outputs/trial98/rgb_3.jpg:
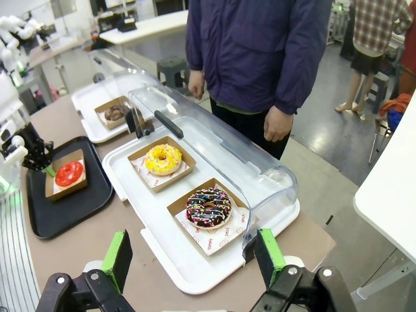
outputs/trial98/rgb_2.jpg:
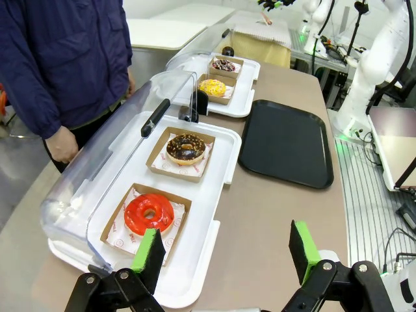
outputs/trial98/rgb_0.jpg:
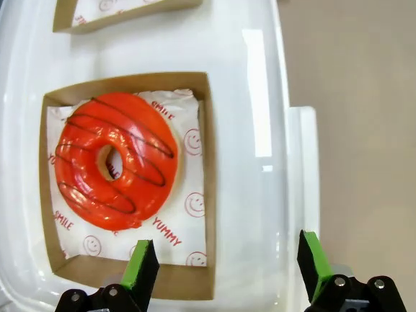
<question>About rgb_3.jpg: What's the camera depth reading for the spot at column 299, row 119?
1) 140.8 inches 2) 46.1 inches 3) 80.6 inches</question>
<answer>3</answer>
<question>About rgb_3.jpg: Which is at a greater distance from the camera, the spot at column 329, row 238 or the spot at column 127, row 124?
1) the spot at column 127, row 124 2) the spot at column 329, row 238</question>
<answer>1</answer>
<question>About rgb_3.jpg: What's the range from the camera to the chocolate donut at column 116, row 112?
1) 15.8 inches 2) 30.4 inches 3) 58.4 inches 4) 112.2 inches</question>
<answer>2</answer>
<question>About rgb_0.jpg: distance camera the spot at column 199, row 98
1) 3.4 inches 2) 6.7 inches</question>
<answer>2</answer>
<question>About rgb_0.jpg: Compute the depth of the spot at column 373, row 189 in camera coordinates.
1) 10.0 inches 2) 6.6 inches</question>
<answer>2</answer>
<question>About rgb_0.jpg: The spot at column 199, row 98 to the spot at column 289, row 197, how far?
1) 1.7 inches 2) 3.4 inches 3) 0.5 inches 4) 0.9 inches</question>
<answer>2</answer>
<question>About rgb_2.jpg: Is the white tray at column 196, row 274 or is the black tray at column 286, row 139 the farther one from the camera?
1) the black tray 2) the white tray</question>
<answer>1</answer>
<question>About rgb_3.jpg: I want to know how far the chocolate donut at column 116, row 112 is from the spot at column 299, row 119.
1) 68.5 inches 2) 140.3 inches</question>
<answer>1</answer>
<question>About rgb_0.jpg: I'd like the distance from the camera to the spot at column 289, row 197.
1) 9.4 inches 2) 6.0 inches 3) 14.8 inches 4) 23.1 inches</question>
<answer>2</answer>
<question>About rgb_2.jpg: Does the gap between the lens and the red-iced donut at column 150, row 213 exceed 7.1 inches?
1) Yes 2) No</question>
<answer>1</answer>
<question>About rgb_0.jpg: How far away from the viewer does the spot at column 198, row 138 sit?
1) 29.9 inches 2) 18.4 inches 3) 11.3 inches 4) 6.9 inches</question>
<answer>4</answer>
